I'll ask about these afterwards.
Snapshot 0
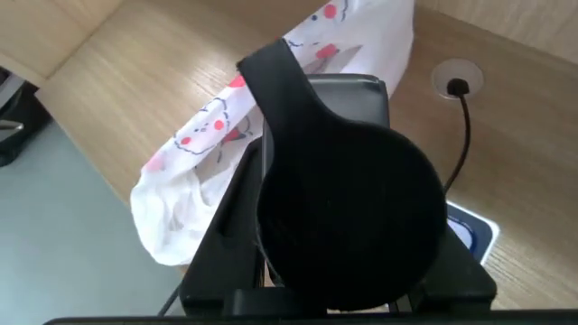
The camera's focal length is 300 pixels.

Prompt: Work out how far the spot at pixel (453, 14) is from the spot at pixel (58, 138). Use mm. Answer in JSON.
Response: {"value_mm": 1789}

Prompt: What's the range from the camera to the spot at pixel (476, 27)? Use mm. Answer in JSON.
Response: {"value_mm": 375}

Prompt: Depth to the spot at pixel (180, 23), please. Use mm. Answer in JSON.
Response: {"value_mm": 508}

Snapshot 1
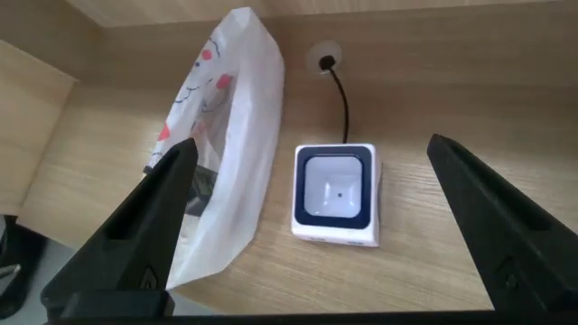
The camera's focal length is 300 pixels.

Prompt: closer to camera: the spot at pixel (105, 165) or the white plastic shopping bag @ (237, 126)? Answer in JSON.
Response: {"value": "white plastic shopping bag @ (237, 126)"}

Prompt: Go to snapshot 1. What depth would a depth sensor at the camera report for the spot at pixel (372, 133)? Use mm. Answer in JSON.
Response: {"value_mm": 393}

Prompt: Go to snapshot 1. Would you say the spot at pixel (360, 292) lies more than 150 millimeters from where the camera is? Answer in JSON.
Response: {"value": true}

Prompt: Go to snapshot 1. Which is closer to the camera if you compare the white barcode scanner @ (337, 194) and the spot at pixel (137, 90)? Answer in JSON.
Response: {"value": "white barcode scanner @ (337, 194)"}

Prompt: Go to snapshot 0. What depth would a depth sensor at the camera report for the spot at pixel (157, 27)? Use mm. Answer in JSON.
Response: {"value_mm": 518}

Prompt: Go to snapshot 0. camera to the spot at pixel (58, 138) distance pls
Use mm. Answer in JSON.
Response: {"value_mm": 1497}

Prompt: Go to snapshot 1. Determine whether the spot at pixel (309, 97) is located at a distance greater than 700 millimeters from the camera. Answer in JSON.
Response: {"value": false}

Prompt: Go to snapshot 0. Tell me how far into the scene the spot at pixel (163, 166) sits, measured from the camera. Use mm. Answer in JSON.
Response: {"value_mm": 348}

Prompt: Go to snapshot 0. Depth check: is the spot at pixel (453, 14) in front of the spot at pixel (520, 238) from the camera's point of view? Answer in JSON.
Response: {"value": false}

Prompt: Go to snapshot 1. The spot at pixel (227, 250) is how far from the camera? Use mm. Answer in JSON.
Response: {"value_mm": 398}

